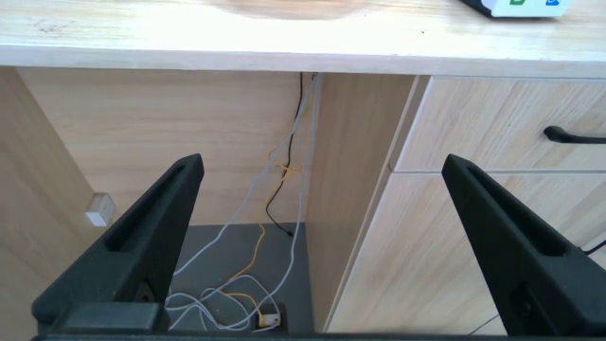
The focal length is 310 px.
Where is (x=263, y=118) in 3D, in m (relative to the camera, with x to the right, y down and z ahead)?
(-0.107, -0.169, 0.888)

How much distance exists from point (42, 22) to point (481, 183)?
0.323 m

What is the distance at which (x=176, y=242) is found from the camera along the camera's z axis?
0.101m

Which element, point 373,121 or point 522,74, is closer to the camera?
point 522,74

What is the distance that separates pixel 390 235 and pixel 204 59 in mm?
375

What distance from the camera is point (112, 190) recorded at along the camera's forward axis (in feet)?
3.516

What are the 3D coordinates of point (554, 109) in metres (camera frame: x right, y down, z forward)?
(0.244, -0.067, 0.297)

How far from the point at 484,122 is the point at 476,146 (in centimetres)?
3.5

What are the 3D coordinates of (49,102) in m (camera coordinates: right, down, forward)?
(-0.656, -0.198, 0.809)

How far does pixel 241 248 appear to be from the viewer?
3.858 ft

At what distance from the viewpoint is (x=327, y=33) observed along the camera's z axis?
251 millimetres

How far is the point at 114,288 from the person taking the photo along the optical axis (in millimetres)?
67

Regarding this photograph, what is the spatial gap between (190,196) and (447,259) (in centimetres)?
56.1

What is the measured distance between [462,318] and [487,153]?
0.677 m

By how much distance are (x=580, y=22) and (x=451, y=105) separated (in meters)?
0.159

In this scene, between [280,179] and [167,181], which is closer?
[167,181]

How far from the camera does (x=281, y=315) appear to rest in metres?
1.048

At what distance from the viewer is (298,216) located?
124.0 cm

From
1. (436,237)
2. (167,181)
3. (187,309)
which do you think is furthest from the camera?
(187,309)

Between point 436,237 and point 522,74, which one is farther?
point 436,237

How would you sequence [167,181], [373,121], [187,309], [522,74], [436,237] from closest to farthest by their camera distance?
1. [167,181]
2. [522,74]
3. [373,121]
4. [436,237]
5. [187,309]

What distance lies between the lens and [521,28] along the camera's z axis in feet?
0.922

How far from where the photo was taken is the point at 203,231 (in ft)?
3.975
